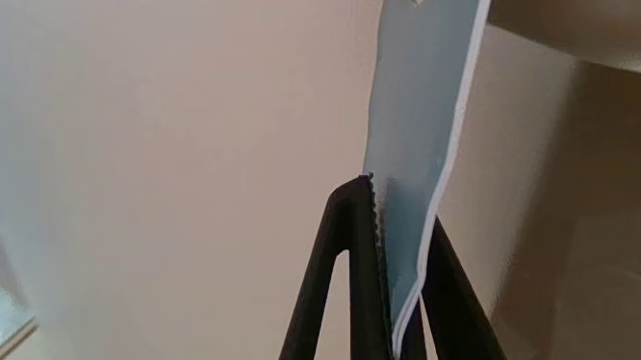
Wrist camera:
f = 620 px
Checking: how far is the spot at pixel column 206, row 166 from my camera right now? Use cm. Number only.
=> 34.4
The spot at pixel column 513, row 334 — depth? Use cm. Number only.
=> 21.1
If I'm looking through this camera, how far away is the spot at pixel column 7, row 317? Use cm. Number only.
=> 130.8
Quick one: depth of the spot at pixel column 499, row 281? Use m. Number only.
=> 0.209
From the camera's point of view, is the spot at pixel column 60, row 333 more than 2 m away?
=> no
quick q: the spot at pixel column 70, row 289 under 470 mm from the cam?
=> no
